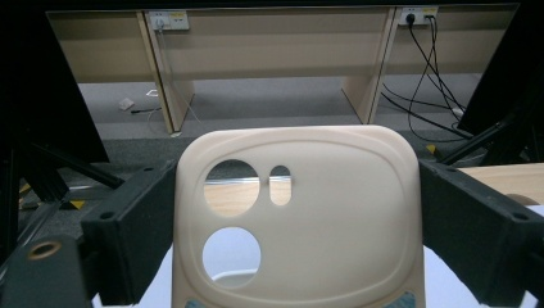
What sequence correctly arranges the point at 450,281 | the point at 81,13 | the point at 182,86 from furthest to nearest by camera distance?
the point at 182,86, the point at 81,13, the point at 450,281

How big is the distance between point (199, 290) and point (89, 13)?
1630mm

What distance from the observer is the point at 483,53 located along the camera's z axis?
4.750 ft

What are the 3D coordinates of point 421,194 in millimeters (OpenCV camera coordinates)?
(49, 13, 90)

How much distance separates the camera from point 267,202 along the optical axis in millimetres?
91

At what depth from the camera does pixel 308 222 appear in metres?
0.090

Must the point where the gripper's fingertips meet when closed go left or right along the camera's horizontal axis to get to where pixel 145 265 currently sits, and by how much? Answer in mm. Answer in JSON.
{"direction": "left", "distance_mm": 43}

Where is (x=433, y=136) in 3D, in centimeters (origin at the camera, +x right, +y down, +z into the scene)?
(93.6, -10.1, 160.3)

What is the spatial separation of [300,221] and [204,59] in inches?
60.39

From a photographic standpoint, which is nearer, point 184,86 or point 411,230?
point 411,230

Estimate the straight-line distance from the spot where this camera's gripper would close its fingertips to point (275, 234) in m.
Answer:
0.031

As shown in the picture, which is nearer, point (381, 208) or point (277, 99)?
point (381, 208)

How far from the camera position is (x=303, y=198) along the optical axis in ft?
0.297

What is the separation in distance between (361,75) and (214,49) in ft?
2.662

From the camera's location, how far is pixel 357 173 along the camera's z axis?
0.295 ft

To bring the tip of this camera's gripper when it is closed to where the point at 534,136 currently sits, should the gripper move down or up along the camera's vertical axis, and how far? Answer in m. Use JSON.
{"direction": "up", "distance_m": 0.079}

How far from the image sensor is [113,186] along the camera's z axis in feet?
4.134

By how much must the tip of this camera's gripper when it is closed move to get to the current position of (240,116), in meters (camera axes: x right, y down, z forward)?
(-0.215, -0.260, 1.740)

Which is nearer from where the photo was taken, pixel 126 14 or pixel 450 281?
pixel 450 281

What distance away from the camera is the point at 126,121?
1.814 m

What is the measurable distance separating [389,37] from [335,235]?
5.097 feet

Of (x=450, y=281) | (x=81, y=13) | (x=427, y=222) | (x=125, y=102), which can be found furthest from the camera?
(x=125, y=102)

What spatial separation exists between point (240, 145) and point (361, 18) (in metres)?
1.501

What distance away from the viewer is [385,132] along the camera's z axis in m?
0.090

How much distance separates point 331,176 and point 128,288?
2.52 inches

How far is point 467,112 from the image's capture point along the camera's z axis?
51.68 inches

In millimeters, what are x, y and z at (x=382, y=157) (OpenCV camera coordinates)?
(36, 1, 90)
